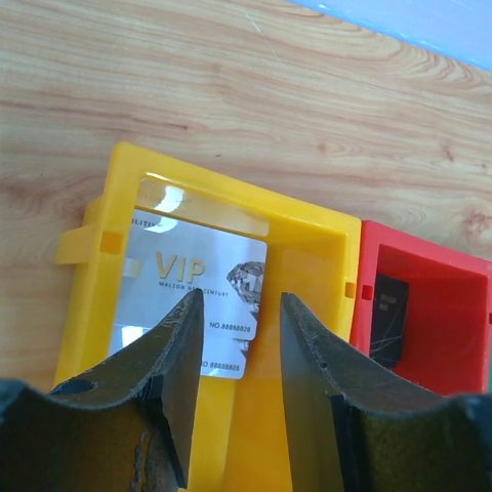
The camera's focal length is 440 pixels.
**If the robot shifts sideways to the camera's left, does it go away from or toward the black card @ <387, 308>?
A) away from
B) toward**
A

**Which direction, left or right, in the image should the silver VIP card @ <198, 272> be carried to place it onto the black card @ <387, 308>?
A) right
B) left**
A

